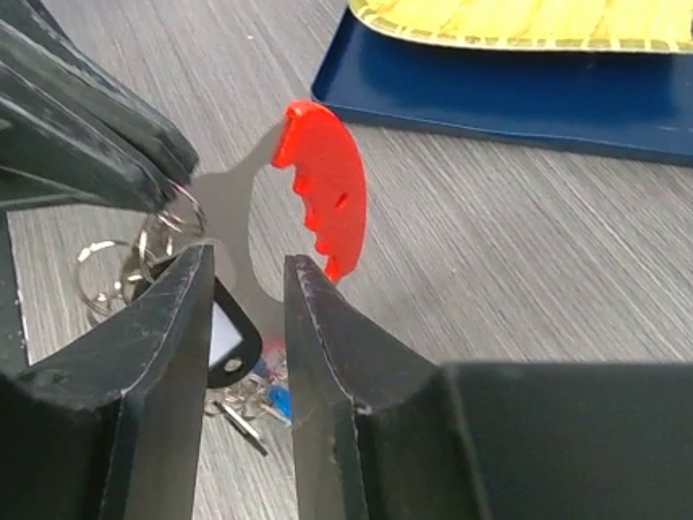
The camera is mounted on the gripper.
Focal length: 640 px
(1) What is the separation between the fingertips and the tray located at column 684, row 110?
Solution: 318 mm from the fingertips.
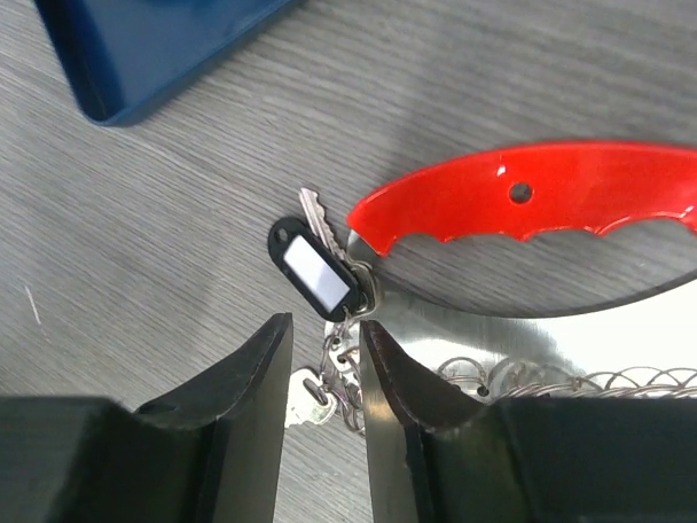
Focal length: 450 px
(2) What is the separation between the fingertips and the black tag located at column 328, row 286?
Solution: 24 mm from the fingertips.
